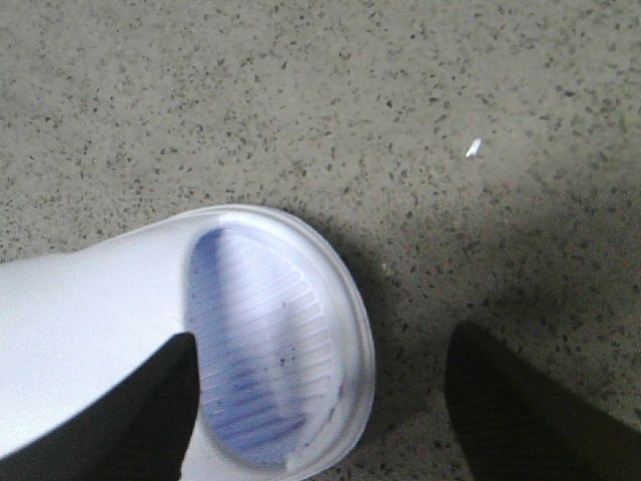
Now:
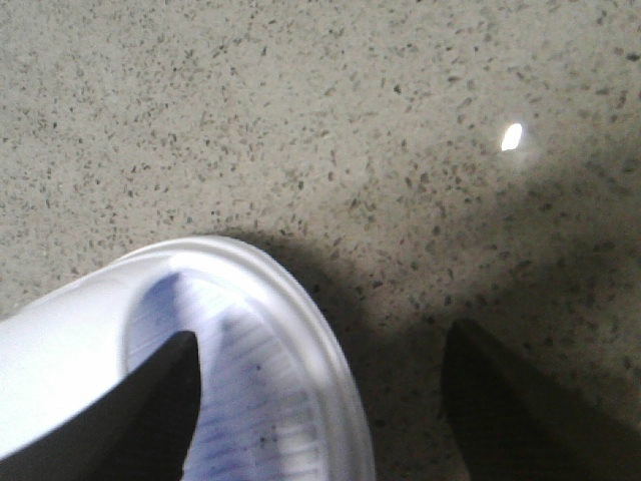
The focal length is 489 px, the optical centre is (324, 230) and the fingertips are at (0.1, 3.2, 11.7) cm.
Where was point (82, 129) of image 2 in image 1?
[120, 115]
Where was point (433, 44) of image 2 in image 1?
[420, 71]
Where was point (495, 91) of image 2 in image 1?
[464, 111]
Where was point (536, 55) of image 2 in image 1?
[497, 86]
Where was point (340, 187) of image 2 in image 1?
[336, 177]
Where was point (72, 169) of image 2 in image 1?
[107, 148]
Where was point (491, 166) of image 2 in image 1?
[456, 168]
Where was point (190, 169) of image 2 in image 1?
[212, 155]
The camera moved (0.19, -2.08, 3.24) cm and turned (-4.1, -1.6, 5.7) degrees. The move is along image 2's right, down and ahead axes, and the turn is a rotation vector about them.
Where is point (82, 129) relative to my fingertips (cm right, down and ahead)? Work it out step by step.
Same point in image 1: (120, 115)
Lens distortion: small
Corrected for the turn = (120, 115) rotated by (4.1, 1.6, -5.7) degrees = (120, 99)
Shift in x = 120 - 82 = 38 px
Pixels from centre = 120 - 324 = -204 px
Depth = (focal length · move right - pixels from centre · move ahead) / shift = (489 · 0.19 - (-204) · 3.24) / 38 = (92.91 - (-660.96)) / 38 = 753.87 / 38 = 19.8 cm
Right of the camera = (x - centre x) · depth / focal length = (82 - 324) · 19.8 / 489 = -9.8 cm
Down from the camera = (y - centre y) · depth / focal length = (129 - 230) · 19.8 / 489 = -4.1 cm
From the fingertips = (right, down, depth) - fingertips = (-9.8, -4.1, 19.8) - (0.1, 3.2, 11.7) = (-9.9, -7.3, 8.1) cm
Between the fingers? no
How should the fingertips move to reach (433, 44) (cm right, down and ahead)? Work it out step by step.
Same point in image 1: (420, 71)
Lens distortion: small
Corrected for the turn = (420, 71) rotated by (4.1, 1.6, -5.7) degrees = (418, 21)
Shift in y = 21 - 44 = -23 px
Pixels from centre = 21 - 230 = -209 px
Depth = (focal length · move down - pixels from centre · move ahead) / shift = (489 · (-2.08) - (-209) · 3.24) / (-23) = (-1017.12 - (-677.16)) / (-23) = -339.96 / (-23) = 14.8 cm
Right of the camera = (x - centre x) · depth / focal length = (433 - 324) · 14.8 / 489 = 3.3 cm
Down from the camera = (y - centre y) · depth / focal length = (44 - 230) · 14.8 / 489 = -5.6 cm
From the fingertips = (right, down, depth) - fingertips = (3.3, -5.6, 14.8) - (0.1, 3.2, 11.7) = (3.2, -8.8, 3.1) cm
Between the fingers? no
